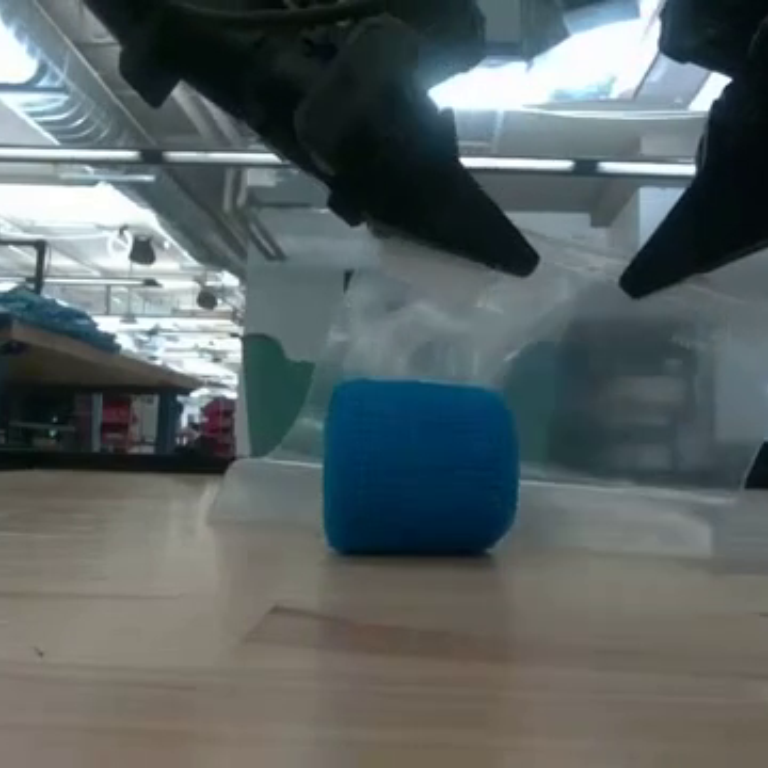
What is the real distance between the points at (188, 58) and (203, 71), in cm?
0.9
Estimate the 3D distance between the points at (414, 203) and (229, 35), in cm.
11.2
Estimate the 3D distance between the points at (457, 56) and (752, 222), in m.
0.162
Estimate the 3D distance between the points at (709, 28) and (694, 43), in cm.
1.9
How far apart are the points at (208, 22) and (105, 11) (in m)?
0.068
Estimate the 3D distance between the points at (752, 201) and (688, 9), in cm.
8.1
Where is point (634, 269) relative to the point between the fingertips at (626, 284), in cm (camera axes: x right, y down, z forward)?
0.1, -0.5, -1.0
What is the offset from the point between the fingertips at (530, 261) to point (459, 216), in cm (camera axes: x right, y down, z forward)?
-3.4, -1.9, -1.1
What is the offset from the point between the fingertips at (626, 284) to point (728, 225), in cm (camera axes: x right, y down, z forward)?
3.2, -1.9, -3.1
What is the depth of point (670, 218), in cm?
28.8
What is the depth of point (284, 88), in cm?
31.1
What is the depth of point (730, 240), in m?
0.278
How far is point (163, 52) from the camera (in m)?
0.331
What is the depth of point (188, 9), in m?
0.314
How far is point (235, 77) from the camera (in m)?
0.317
